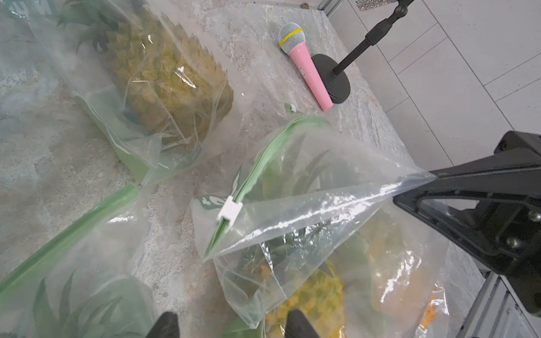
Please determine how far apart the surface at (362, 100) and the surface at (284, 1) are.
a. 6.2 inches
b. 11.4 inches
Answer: b. 11.4 inches
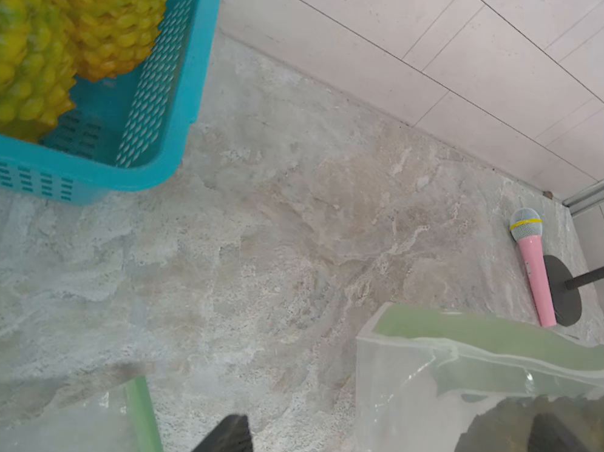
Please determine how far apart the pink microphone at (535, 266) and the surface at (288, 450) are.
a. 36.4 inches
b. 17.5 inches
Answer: b. 17.5 inches
